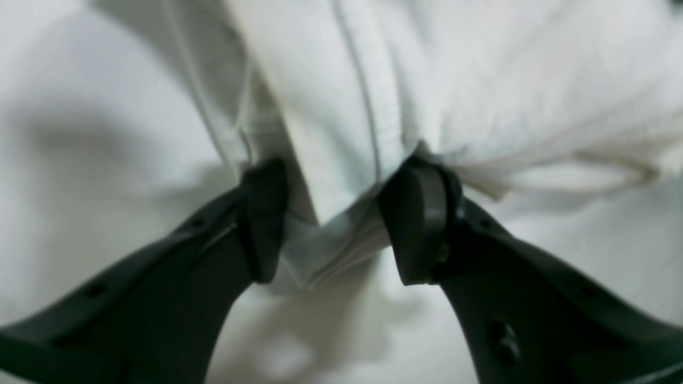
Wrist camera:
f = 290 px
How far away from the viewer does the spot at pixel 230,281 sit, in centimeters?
roughly 8.3 centimeters
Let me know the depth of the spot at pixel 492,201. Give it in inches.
roughly 4.7 inches
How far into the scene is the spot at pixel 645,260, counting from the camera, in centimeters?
roughly 13.4 centimeters
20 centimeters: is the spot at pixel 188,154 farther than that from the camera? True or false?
false
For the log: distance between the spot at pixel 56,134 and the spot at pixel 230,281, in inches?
roughly 3.8 inches
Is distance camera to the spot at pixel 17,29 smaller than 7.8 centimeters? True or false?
false
